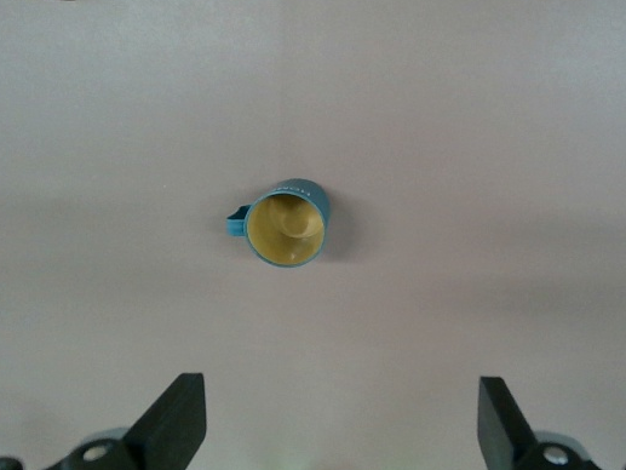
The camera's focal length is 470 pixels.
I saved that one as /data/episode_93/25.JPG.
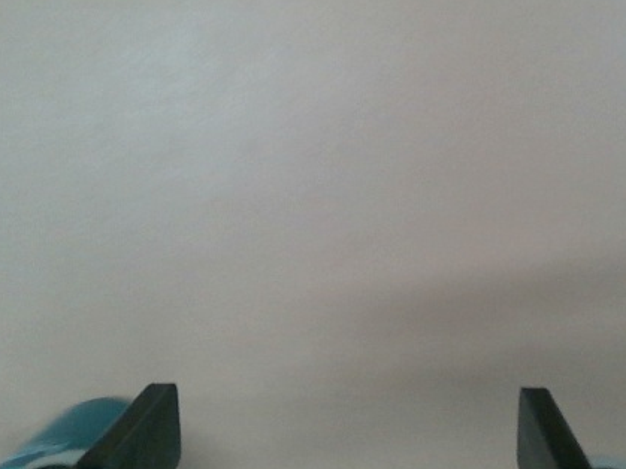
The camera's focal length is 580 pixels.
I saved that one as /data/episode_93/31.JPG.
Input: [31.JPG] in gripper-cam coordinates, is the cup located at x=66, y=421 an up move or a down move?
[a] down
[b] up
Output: [a] down
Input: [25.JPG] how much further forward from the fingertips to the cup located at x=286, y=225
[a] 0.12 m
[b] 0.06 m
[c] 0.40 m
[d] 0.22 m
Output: [c] 0.40 m
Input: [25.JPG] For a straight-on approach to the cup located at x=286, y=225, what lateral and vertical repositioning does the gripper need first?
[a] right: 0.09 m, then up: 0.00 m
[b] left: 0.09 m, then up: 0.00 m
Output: [b] left: 0.09 m, then up: 0.00 m
